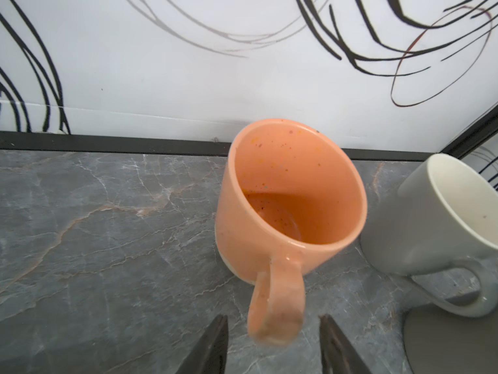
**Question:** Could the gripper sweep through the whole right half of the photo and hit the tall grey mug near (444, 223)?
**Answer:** Yes.

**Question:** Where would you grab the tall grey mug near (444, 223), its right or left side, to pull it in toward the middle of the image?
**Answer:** Left.

